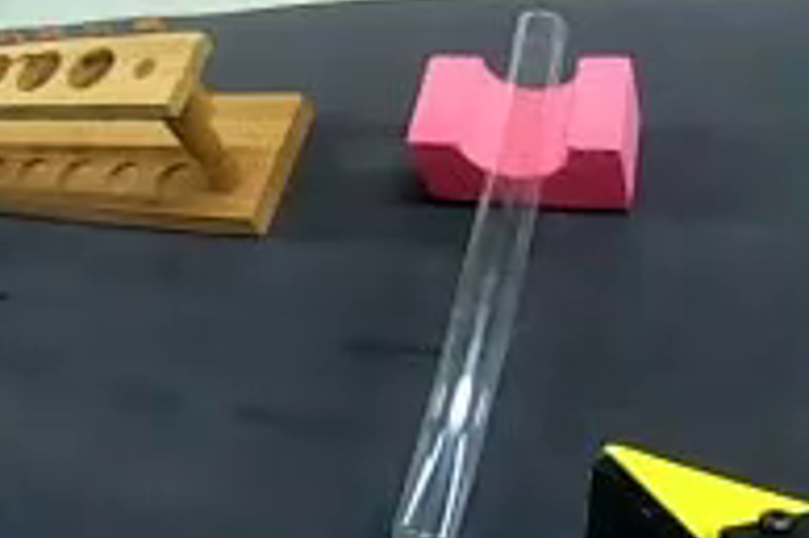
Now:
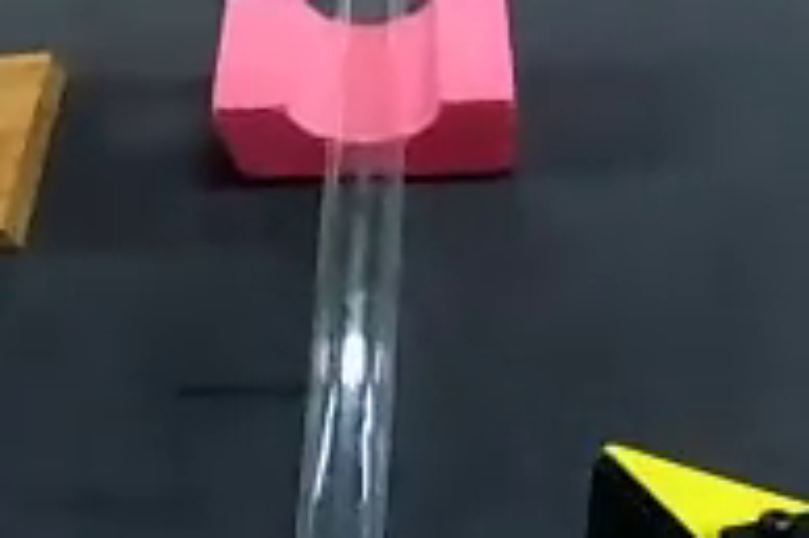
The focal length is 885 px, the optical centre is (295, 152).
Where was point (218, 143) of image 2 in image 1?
[417, 170]
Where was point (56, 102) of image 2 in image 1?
[304, 130]
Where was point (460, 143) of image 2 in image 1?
[584, 183]
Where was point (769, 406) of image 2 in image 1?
[804, 415]
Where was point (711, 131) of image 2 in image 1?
[802, 191]
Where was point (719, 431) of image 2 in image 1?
[758, 429]
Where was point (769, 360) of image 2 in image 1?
out of view
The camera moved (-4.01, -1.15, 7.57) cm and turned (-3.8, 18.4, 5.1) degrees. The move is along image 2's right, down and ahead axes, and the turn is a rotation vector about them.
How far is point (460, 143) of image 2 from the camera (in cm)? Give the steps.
In image 1: (584, 183)
Lens distortion: too large to triangulate
Depth by eye ≈ 23.4 cm
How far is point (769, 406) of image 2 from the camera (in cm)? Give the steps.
In image 1: (804, 415)
Lens distortion: too large to triangulate
Depth by eye ≈ 19.4 cm
